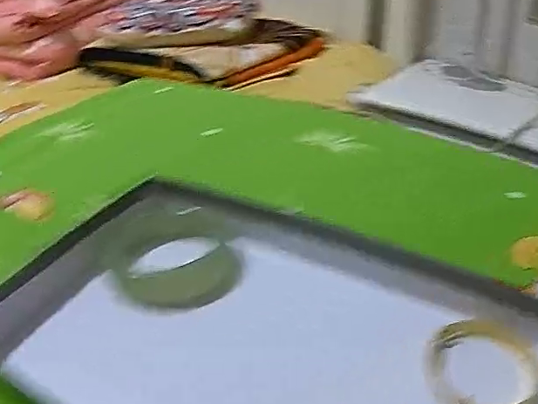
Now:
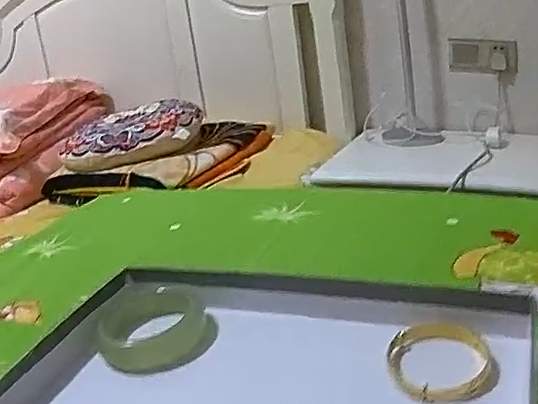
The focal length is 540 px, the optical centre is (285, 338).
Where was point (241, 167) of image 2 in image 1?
[288, 71]
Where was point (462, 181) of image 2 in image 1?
[515, 138]
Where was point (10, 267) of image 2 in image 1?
[24, 147]
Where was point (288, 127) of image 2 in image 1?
[344, 39]
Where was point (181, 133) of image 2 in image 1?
[232, 25]
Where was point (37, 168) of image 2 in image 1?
[74, 36]
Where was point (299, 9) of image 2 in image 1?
out of view
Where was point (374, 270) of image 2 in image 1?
[425, 235]
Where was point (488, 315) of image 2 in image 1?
out of view
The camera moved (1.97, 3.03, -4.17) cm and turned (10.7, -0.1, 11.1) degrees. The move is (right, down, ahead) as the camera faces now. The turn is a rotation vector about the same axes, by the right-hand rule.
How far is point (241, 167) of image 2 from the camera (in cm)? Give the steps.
In image 1: (288, 71)
Lens distortion: too large to triangulate
Estimated depth ≈ 122.4 cm
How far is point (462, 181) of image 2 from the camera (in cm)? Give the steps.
In image 1: (515, 138)
Lens distortion: too large to triangulate
Estimated depth ≈ 95.9 cm
